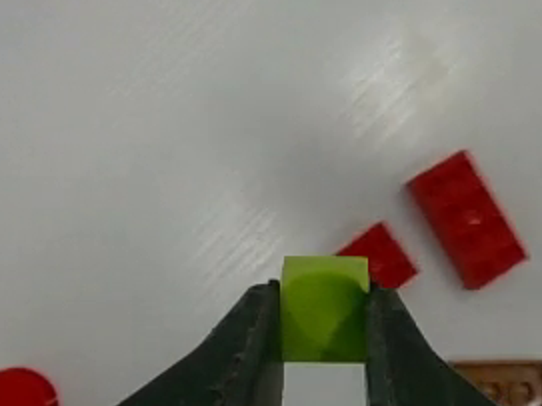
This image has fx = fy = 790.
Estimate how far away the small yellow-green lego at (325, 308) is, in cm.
14.4
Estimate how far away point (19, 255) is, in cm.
36.0
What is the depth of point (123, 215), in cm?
37.2
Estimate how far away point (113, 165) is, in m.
0.374
